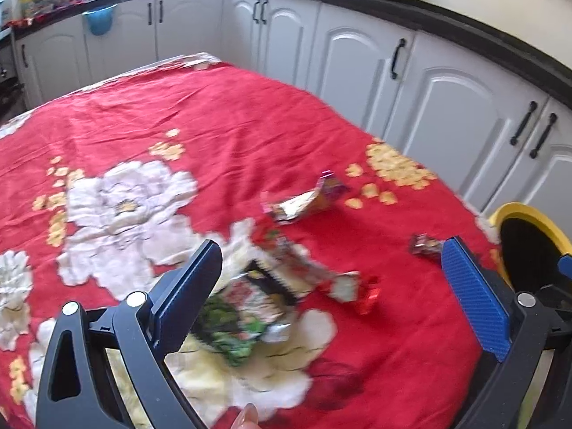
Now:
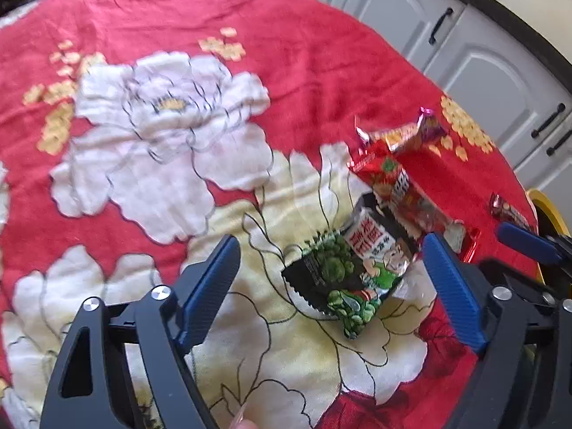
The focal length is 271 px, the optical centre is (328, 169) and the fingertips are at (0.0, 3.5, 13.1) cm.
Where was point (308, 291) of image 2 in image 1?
[200, 332]
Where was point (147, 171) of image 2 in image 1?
[113, 255]
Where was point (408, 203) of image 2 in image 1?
[294, 263]
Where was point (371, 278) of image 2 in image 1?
[244, 324]
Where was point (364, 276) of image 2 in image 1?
[239, 323]
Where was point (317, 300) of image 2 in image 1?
[205, 338]
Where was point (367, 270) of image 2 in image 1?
[242, 318]
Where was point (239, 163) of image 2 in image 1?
[167, 246]
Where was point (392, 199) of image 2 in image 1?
[285, 260]
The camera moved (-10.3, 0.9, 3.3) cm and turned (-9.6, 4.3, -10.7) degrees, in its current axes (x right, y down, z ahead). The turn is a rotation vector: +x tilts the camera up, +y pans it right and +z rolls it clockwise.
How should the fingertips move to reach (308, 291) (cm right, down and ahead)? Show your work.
Same point in image 1: (200, 332)
Lens distortion: too large to triangulate
Estimated depth ≈ 11.1 cm
Right of the camera ≈ -0.9 cm
Down from the camera ≈ 5.4 cm
Offset = (right, down, depth) - fingertips = (-0.9, 5.4, 11.1) - (0.0, 3.5, 13.1) = (-0.9, 1.9, -2.0) cm
Between the fingers? maybe
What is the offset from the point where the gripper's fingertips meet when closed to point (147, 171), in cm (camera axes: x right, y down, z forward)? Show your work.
Same point in image 1: (113, 255)
Lens distortion: too large to triangulate
Estimated depth ≈ 12.5 cm
Right of the camera ≈ -10.0 cm
Down from the camera ≈ 0.1 cm
Offset = (right, down, depth) - fingertips = (-10.0, 0.1, 12.5) - (0.0, 3.5, 13.1) = (-10.0, -3.4, -0.6) cm
Between the fingers? no
